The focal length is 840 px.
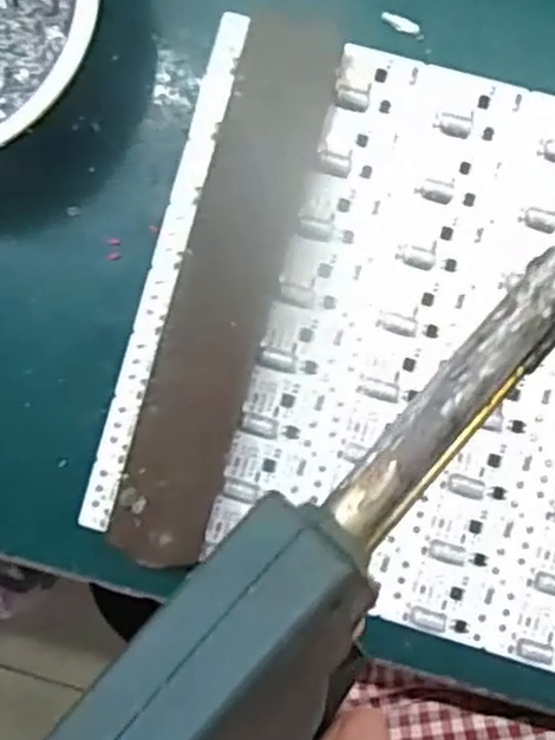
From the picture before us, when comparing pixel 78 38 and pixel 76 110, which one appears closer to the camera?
pixel 78 38

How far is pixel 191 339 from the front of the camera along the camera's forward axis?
11.93 inches

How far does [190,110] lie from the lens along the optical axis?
325mm

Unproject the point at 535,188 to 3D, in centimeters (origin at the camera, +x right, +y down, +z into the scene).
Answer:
(9.6, -6.7, 30.4)

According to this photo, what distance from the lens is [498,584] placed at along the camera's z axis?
30.5 centimetres

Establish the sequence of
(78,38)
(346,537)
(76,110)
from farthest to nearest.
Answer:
1. (76,110)
2. (78,38)
3. (346,537)

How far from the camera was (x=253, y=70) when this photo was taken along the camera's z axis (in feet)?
0.994

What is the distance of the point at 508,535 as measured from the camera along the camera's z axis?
30.5 centimetres

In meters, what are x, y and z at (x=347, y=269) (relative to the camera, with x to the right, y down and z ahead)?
(0.027, -0.038, 0.314)

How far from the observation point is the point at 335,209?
0.314 meters

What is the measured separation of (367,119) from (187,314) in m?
0.100

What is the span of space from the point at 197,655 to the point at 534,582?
180 mm

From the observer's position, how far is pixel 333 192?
0.313 meters

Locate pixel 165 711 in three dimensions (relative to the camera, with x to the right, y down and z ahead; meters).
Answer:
(-0.021, 0.064, 0.159)

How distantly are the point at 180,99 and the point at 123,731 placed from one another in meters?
0.240

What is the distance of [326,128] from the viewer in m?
0.310

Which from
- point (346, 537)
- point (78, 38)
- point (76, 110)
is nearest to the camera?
point (346, 537)

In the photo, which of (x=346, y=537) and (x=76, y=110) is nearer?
(x=346, y=537)

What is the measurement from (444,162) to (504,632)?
0.175m

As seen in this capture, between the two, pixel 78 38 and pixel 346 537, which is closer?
pixel 346 537

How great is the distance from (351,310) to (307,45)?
0.099m

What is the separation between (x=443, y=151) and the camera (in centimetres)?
31.0

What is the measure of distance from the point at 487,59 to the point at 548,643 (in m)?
0.218
